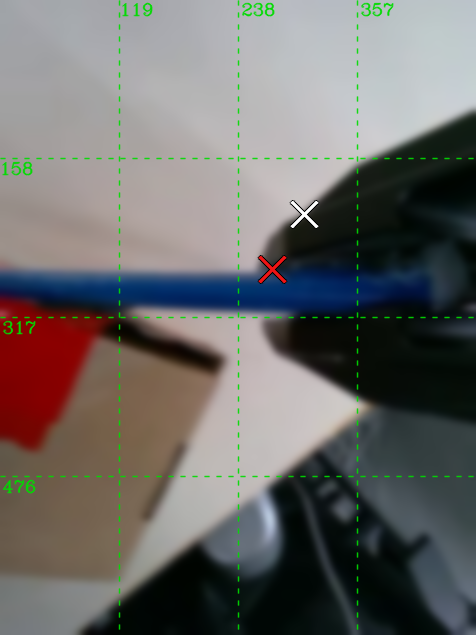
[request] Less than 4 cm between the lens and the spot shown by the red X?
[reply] No
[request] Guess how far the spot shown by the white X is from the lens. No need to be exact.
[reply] 7 cm
